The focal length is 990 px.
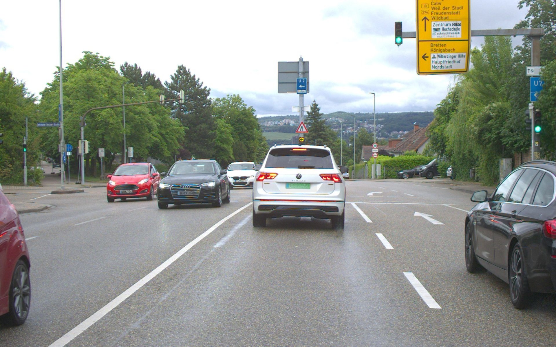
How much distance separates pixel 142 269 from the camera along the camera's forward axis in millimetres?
13076

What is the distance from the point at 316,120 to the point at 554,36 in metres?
24.7

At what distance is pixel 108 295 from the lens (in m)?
10.7

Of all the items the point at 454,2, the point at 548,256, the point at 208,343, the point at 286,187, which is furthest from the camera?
the point at 454,2

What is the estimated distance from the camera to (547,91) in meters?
36.2

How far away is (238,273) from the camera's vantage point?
1258 centimetres

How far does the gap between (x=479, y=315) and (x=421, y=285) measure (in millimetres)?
2020

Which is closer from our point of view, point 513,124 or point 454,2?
point 454,2

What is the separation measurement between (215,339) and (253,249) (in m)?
7.35

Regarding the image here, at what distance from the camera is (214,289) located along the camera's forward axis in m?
11.1

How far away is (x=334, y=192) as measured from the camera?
1871 centimetres

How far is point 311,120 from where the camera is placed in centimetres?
6268

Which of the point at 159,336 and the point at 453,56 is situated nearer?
the point at 159,336

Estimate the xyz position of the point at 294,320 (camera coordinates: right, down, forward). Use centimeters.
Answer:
(17, 139, 920)

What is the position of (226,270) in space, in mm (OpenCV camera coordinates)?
(-641, 1297, 12920)

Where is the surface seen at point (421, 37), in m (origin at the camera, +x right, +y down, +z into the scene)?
(5.36, -4.84, 36.52)

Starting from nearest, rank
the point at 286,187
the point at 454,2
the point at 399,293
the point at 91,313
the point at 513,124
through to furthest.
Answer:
the point at 91,313 → the point at 399,293 → the point at 286,187 → the point at 454,2 → the point at 513,124

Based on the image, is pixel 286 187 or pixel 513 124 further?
pixel 513 124

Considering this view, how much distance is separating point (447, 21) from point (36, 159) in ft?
117

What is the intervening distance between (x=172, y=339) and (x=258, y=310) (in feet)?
5.02

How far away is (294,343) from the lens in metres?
7.97

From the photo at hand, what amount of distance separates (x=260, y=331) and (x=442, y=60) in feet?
95.5

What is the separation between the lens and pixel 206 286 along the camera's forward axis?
37.3 ft
